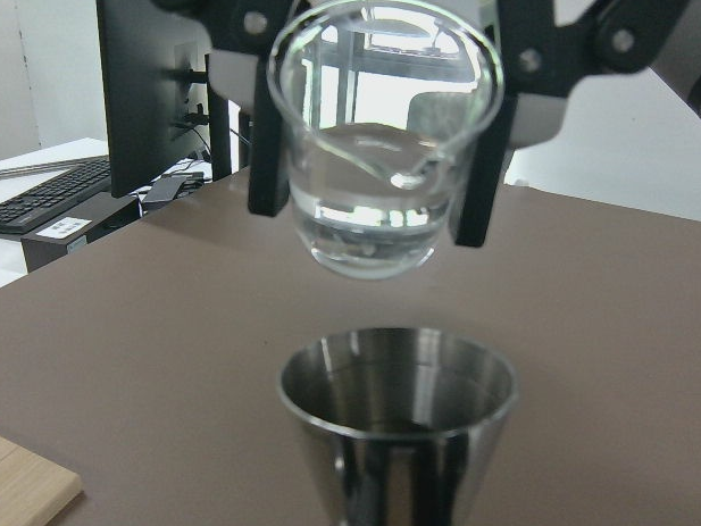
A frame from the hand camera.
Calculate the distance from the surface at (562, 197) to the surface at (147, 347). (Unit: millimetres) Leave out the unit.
941

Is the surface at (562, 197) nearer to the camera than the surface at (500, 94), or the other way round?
surface at (500, 94)

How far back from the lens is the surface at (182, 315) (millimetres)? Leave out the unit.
637

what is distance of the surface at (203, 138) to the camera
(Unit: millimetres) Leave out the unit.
1162

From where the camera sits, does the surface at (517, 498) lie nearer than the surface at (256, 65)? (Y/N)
N

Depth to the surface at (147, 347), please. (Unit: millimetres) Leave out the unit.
578

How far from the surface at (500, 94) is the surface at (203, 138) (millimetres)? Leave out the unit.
1130

